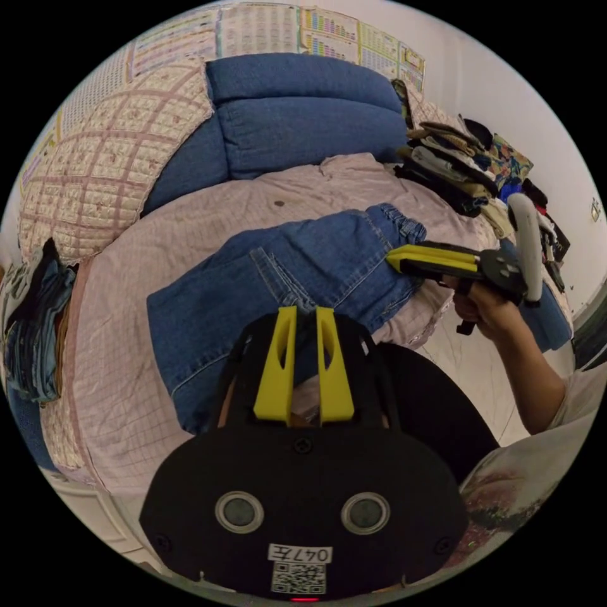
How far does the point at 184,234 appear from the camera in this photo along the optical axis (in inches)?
28.18

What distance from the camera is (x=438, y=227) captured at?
812mm

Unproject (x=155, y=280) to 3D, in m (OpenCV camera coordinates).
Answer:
(-0.634, -0.128, 0.577)

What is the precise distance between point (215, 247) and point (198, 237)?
0.492 feet

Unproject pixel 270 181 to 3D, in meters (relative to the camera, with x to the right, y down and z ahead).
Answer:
(-0.253, -0.886, 1.017)

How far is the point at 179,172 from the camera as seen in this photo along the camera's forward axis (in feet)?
2.516

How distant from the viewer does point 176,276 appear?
1.927ft

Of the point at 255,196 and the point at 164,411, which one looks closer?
the point at 164,411

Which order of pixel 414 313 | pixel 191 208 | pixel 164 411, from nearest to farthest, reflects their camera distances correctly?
1. pixel 164 411
2. pixel 414 313
3. pixel 191 208

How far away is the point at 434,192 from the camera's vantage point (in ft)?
3.443

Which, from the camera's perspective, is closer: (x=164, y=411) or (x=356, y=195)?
(x=164, y=411)

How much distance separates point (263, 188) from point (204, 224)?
45.8 centimetres

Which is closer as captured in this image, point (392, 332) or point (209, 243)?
point (392, 332)

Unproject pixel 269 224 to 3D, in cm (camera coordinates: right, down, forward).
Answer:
(-17.5, -39.3, 75.0)

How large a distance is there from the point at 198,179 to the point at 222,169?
19.9cm

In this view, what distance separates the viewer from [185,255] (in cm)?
64.6

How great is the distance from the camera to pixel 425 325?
526 millimetres

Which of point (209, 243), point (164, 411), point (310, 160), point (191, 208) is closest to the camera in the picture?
point (164, 411)

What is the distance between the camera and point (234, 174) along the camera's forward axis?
104.6cm

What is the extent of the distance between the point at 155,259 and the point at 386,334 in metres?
1.006

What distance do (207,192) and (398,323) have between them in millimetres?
1350

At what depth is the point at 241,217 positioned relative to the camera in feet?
2.557

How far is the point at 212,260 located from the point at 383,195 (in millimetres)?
1102
